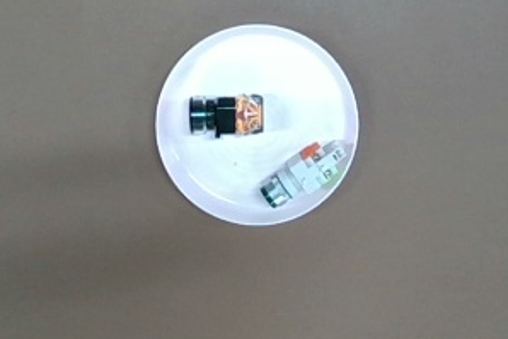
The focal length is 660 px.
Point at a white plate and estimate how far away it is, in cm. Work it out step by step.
Location: (273, 62)
Opposite edges: (155, 125), (357, 125)
Size in pixels = 357 − 155 = 202 px
True size ≈ 18.5 cm
Distance from the camera = focal length × true size / size in pixels = 660 × 18.5 / 202 = 60.4 cm
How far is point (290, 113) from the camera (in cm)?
61.6
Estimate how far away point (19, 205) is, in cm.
63.0
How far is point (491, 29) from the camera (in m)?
0.611
